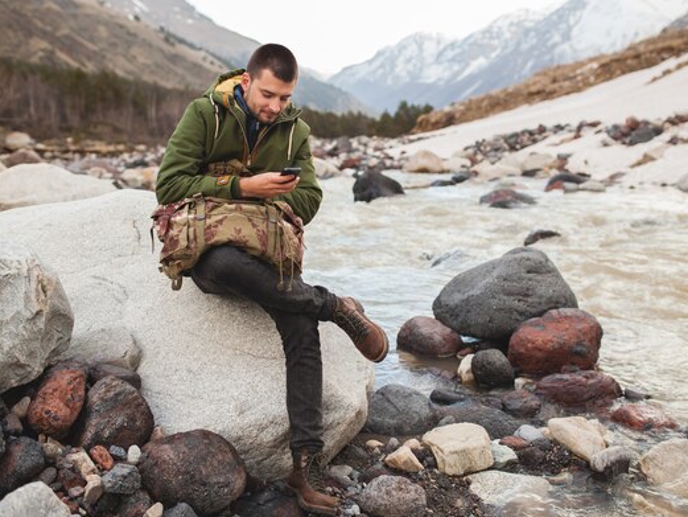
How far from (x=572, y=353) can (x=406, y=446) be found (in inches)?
80.8

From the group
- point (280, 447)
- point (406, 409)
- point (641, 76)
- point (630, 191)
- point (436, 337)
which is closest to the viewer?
point (280, 447)

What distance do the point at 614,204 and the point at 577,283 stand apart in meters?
6.50

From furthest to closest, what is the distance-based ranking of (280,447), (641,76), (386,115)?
(386,115)
(641,76)
(280,447)

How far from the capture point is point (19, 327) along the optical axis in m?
2.85

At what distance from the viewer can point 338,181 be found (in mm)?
18330

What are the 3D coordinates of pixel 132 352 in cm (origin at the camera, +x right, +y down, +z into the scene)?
(-118, 52, 350)

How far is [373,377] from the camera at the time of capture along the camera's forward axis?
13.5 ft

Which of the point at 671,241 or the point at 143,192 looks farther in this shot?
the point at 671,241

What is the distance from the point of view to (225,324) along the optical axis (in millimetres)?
3798

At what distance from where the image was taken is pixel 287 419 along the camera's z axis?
3.26 m

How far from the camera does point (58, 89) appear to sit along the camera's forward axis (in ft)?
202

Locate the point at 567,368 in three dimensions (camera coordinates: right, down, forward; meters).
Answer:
(1.75, 0.86, 4.93)

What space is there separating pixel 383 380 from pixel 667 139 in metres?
17.3

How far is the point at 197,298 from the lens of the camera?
13.2ft

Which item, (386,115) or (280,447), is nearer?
(280,447)

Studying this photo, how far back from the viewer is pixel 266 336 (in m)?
3.74

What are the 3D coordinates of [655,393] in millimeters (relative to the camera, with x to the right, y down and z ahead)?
(2259, 976, 4551)

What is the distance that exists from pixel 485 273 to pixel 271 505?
359 centimetres

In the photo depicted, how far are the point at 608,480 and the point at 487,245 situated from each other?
6.76m

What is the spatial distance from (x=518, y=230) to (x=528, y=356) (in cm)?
617

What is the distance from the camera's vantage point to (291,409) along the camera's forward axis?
123 inches
